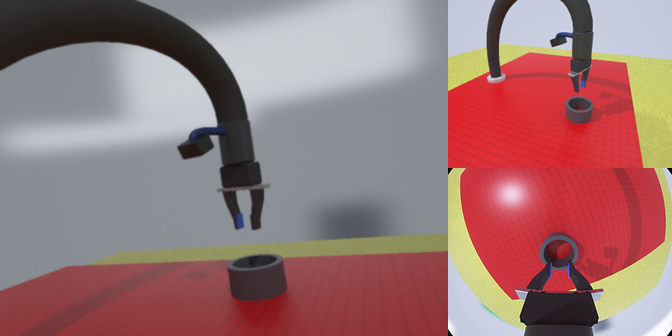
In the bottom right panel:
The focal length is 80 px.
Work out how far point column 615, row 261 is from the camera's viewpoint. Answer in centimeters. I'd say 27.5 cm.
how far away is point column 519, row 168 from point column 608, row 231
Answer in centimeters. It comes to 34.5 cm.
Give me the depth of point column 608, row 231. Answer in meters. About 0.230 m from the camera.
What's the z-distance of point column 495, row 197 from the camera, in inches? It's roughly 6.9 in from the lens.
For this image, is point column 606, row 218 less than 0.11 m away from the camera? no
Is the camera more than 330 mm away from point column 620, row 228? no
